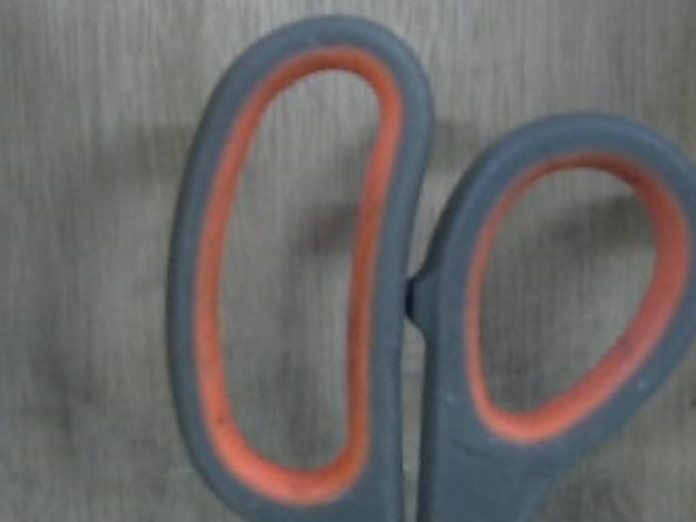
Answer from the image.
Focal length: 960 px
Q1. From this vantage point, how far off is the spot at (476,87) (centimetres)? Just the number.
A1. 17.0

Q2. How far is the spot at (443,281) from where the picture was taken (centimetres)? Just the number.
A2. 13.4

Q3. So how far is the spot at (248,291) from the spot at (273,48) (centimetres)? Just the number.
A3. 4.5

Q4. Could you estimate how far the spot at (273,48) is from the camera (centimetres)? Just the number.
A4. 14.6

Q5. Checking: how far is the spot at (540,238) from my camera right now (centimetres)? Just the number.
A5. 17.3

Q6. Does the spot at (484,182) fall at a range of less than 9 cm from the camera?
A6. no

